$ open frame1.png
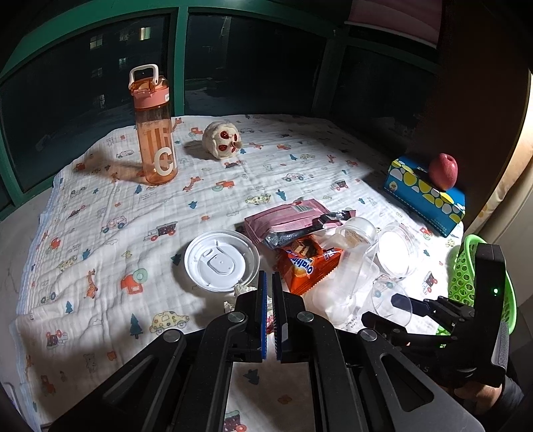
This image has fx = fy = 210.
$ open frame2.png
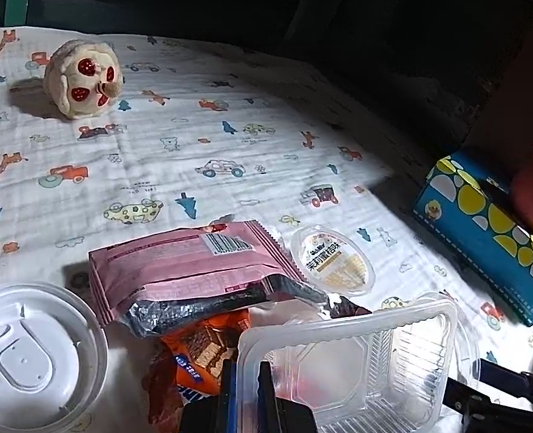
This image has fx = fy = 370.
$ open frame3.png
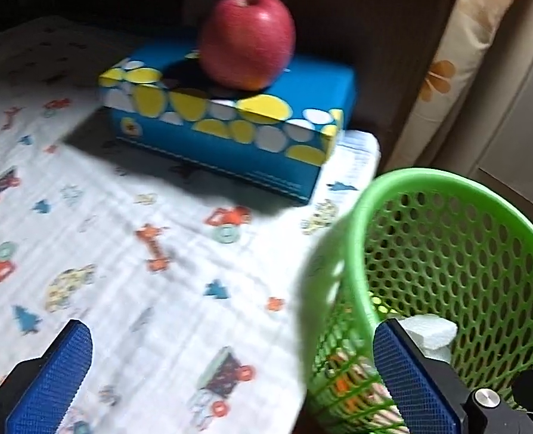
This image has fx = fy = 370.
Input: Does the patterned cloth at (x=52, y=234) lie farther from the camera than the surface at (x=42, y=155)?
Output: No
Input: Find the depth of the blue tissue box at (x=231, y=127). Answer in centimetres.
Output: 29.9 cm
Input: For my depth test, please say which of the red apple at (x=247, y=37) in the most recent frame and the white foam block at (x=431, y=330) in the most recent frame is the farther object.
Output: The white foam block
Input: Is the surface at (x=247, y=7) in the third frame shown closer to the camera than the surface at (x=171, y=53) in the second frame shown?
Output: Yes
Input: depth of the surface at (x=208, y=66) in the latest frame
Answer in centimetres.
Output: 28.4 cm
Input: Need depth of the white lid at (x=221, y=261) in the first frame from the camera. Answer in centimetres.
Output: 26.4 cm
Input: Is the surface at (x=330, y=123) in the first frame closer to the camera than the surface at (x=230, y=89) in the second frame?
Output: No
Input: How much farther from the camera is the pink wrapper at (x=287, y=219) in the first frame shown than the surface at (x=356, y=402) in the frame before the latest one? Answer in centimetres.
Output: 13.2 cm
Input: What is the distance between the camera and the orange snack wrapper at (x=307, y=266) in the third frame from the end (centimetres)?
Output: 22.0 cm
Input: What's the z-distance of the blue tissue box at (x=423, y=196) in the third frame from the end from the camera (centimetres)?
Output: 36.8 cm
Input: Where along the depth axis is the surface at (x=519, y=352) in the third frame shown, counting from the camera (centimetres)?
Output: 30.8 cm
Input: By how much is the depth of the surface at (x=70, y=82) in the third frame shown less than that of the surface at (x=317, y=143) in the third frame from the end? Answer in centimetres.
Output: 16.7 cm
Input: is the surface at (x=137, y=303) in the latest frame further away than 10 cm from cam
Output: Yes
